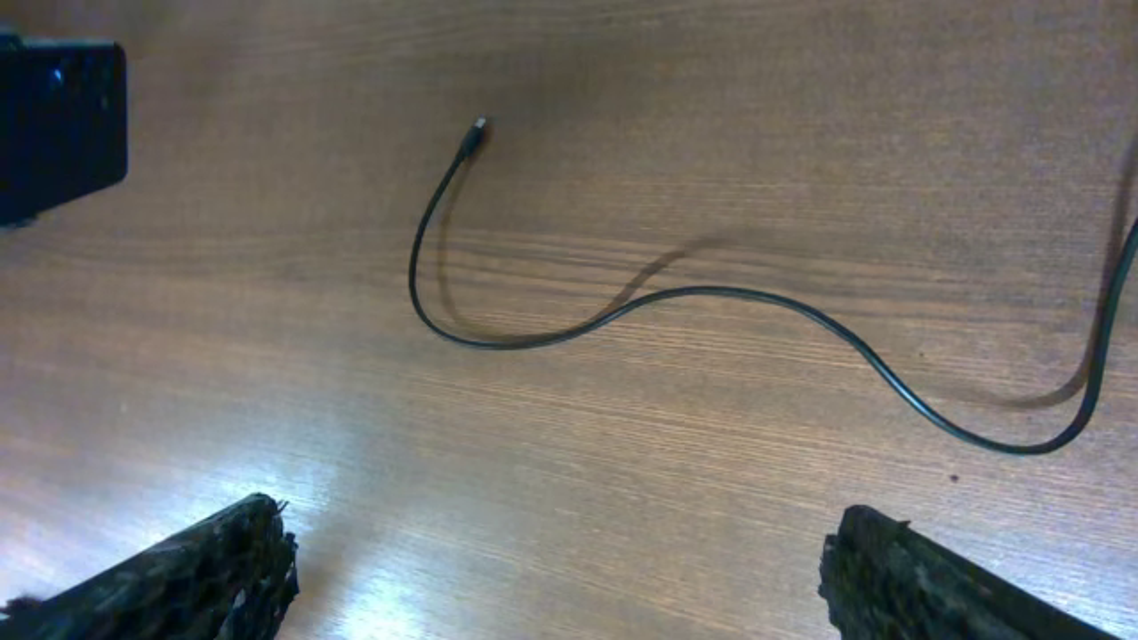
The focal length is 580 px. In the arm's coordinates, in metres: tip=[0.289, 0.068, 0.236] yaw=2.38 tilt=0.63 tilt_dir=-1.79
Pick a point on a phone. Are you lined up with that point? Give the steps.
Phone: pixel (61, 77)
Going straight down, the gripper lands at: (719, 422)
Error right in the picture: about -0.275 m
Error up in the picture: about 0.161 m
Picture right, in the arm's axes = (cos(yaw), sin(yaw)) = (cos(2.38), sin(2.38)) = (-0.724, 0.690)
Picture up, in the arm's axes = (-sin(yaw), cos(yaw)) = (-0.690, -0.724)
Move = error right * picture right + error up * picture up = -0.275 * (-0.724, 0.690) + 0.161 * (-0.690, -0.724) = (0.088, -0.306) m
Target = tip + move = (0.289, 0.068) + (0.088, -0.306) = (0.377, -0.238) m
Length of the move = sqrt(0.088^2 + (-0.306)^2) = 0.318 m
Lined up (within 0.02 m)? 0.318 >= 0.02, so no
